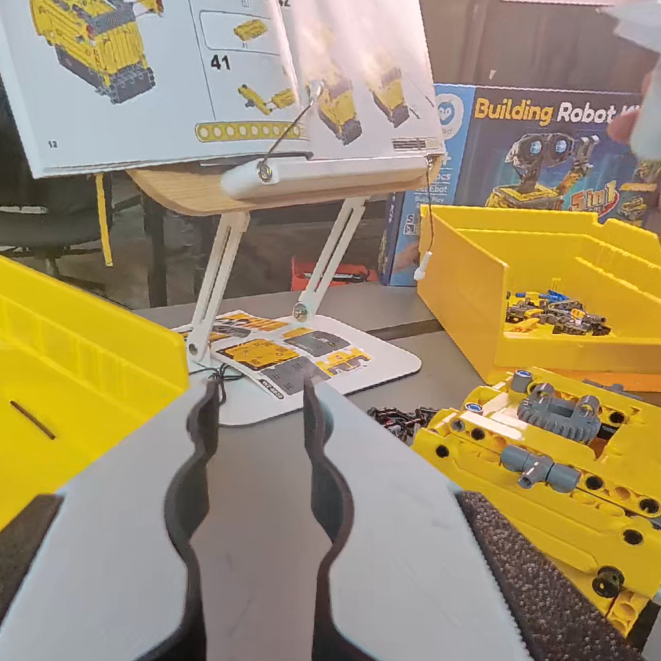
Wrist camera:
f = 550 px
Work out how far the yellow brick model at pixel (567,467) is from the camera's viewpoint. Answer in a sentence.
The camera is separated from the yellow brick model at pixel (567,467) by 18.1 cm.

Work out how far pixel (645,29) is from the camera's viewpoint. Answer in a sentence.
The camera is separated from pixel (645,29) by 32.0 cm.

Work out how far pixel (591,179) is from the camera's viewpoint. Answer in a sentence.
The camera is separated from pixel (591,179) by 74.7 cm.

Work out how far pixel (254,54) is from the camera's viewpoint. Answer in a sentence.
The camera is separated from pixel (254,54) by 34.8 cm.

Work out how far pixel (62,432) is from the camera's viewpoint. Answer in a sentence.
The camera is separated from pixel (62,432) by 34.2 cm.

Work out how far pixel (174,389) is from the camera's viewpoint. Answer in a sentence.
The camera is separated from pixel (174,389) by 26.7 cm.

